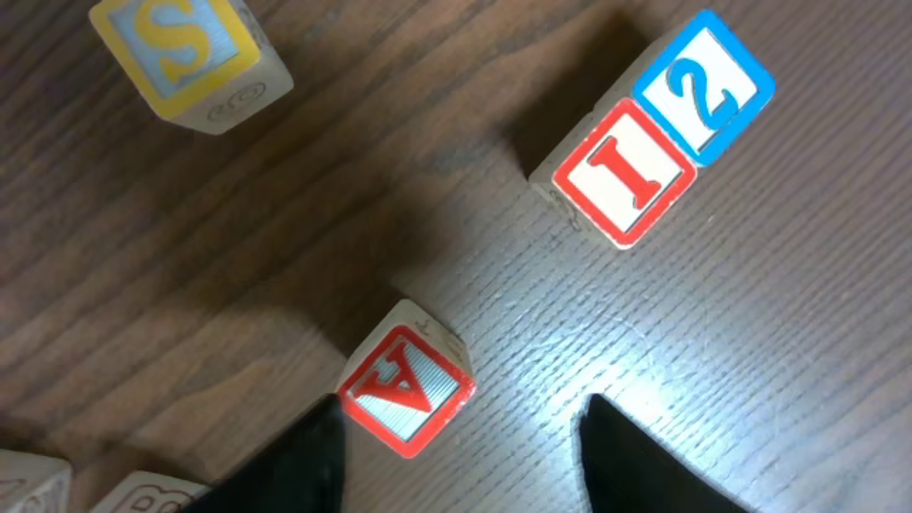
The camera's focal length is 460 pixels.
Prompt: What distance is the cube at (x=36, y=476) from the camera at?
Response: 14 centimeters

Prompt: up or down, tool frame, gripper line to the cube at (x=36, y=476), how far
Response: 5 centimeters down

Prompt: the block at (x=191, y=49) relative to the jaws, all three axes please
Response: 6 centimeters to the left, 7 centimeters up, 5 centimeters forward

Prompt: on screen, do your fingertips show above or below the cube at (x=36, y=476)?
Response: above

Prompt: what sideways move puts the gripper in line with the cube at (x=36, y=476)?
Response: 13 centimeters to the left

